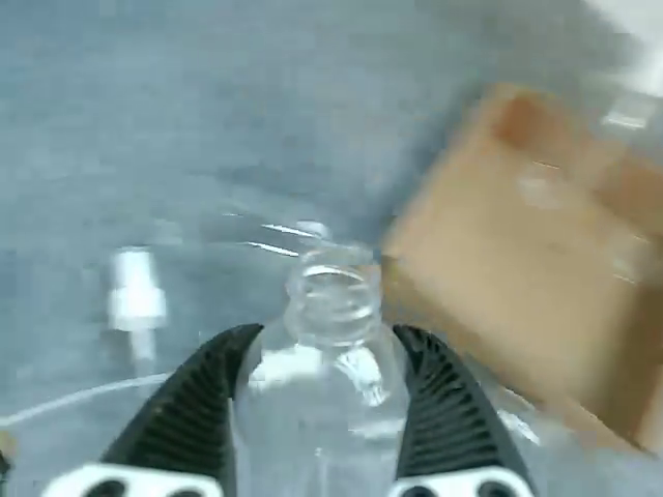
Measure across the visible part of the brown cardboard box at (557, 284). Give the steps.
Actual size ≈ 15.5 cm
Opposite edges: (501, 379), (632, 158)
Size in the image = sqrt((632 - 501)^2 + (379 - 158)^2) = 257 px
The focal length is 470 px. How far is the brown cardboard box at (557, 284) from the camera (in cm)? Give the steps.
Depth = focal length * actual size / size in the image = 470 * 15.5 / 257 = 28.3 cm
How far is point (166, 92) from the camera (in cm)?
30.3
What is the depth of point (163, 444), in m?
0.08
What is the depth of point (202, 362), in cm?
10.3
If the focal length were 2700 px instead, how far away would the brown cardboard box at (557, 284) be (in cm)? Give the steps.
Depth = focal length * actual size / size in the image = 2700 * 15.5 / 257 = 162.8 cm
